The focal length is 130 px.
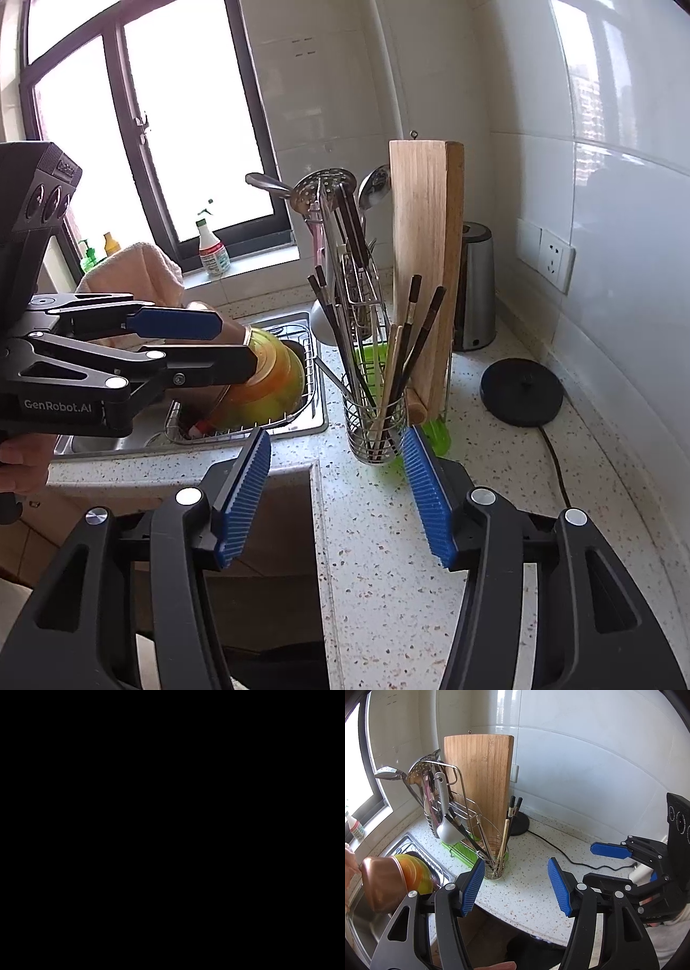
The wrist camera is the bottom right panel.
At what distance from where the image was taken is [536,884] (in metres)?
0.448

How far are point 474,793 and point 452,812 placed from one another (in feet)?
0.439

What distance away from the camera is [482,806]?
361 mm

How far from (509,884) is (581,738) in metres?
0.571

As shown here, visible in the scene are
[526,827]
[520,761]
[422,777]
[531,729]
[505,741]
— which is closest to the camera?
[505,741]

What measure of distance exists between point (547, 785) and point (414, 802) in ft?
2.302

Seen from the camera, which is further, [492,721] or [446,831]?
[492,721]

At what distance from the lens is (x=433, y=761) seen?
9.77 inches

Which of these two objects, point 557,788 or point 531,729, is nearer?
point 531,729

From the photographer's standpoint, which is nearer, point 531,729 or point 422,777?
point 422,777

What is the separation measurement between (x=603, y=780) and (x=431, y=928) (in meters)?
0.826

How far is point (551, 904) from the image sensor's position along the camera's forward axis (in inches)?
15.65

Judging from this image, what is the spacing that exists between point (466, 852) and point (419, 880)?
22.7 centimetres

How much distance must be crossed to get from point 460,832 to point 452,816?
0.041 metres

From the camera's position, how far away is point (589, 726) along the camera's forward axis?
0.993ft

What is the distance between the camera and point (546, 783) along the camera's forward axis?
21.15 inches

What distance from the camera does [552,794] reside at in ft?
1.829

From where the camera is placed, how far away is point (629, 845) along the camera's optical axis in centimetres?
13.4

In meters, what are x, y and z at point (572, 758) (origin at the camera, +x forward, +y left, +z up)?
(0.416, -0.204, 0.263)

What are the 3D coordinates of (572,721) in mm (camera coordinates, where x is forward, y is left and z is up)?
(320, -191, 372)

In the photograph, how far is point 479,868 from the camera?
10.3cm

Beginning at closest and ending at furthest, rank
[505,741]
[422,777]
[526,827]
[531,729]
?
[505,741]
[422,777]
[531,729]
[526,827]

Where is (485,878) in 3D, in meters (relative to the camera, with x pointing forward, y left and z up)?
(0.447, 0.114, -0.174)
